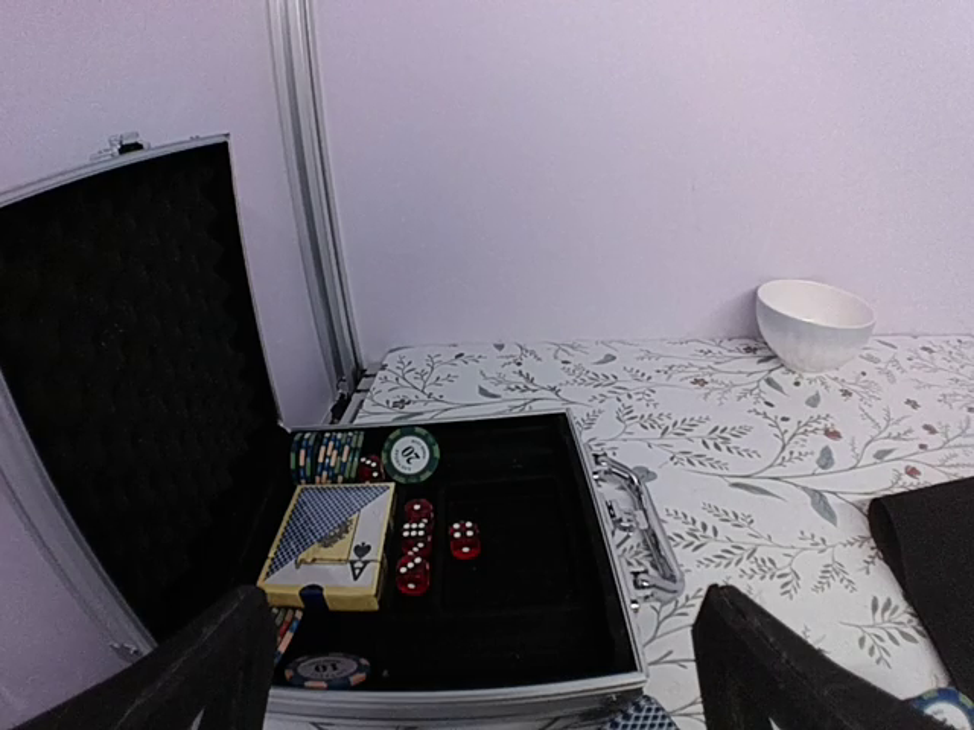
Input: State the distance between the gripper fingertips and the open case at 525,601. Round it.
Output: 16 cm
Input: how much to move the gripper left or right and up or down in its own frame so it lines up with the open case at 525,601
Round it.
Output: right: 2 cm, down: 12 cm
